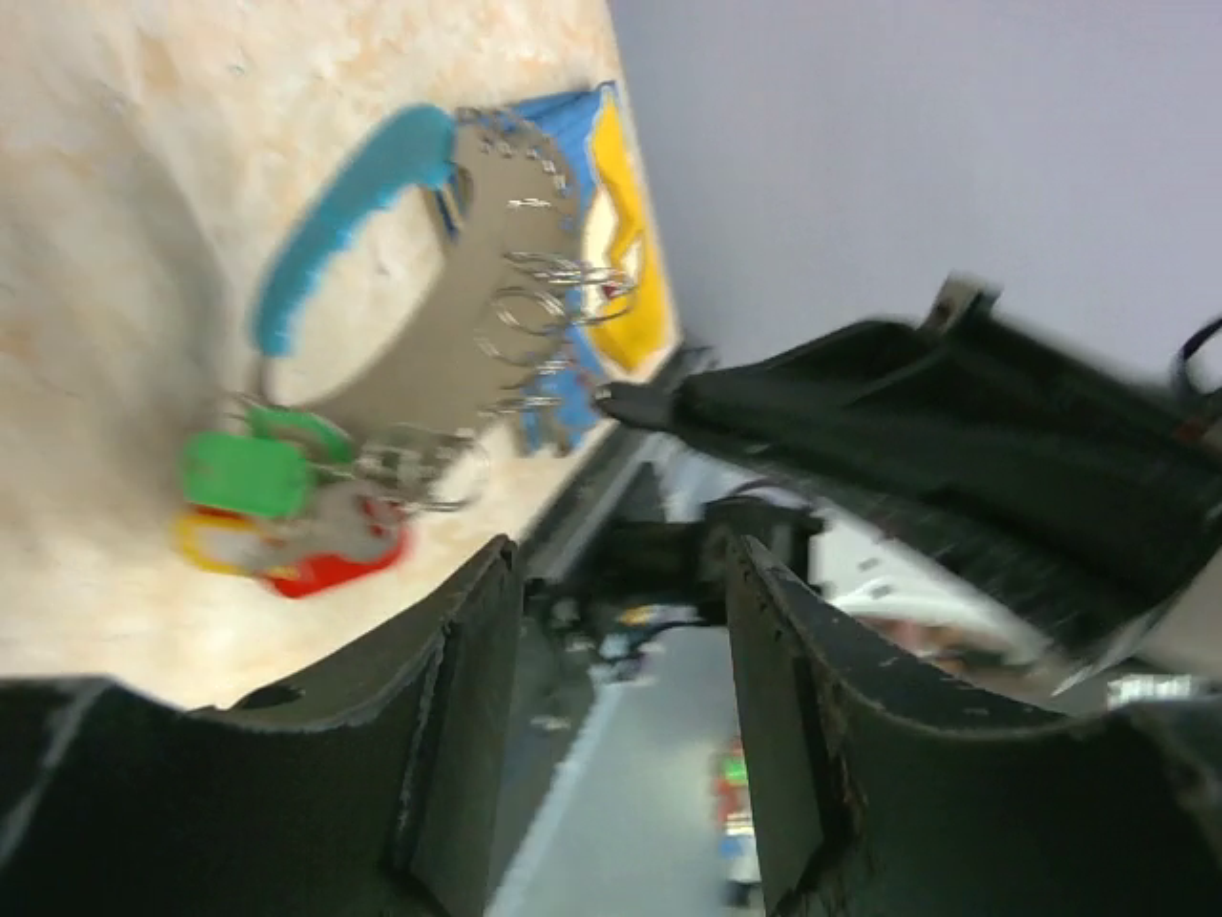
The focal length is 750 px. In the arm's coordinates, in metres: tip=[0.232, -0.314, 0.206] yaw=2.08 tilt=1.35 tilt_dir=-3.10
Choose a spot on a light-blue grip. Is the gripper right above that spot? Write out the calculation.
Light-blue grip: at (405, 153)
Where the gripper would land: (94, 570)
Offset right in the picture ≈ 0.015 m
Offset up in the picture ≈ 0.122 m
Picture right, in the arm's axes = (cos(yaw), sin(yaw)) = (cos(2.08), sin(2.08)) = (-0.487, 0.873)
Picture up, in the arm's axes = (-sin(yaw), cos(yaw)) = (-0.873, -0.487)
Move = offset right · picture right + offset up · picture up = 0.015 · (-0.487, 0.873) + 0.122 · (-0.873, -0.487) = (-0.114, -0.046) m
New position = tip + move = (0.232, -0.314) + (-0.114, -0.046) = (0.118, -0.360) m
Length of the move = √((-0.114)² + (-0.046)²) = 0.123 m
Lined up (within 0.02 m)? 0.123 ≥ 0.02, so no
